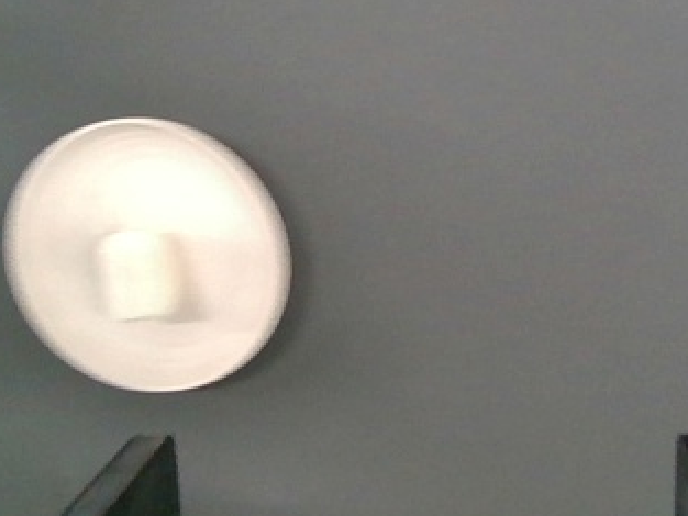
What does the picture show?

A pale round plate with a small whitish, marshmallow-like object on it sits on a plain grey surface, with dark gripper fingers at the bottom edge.

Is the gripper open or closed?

It's open.

how far the surface at column 236, row 348 from the surface at column 80, row 359
I need it in inches. A rough figure will do. Leave out the unit.

5

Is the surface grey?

Yes, the surface is grey.

